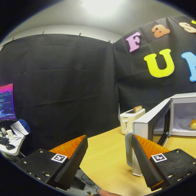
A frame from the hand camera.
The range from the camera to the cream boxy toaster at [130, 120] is 20 in.
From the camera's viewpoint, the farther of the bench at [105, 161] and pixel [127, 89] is pixel [127, 89].
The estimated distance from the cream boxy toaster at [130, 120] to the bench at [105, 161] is 12 in.
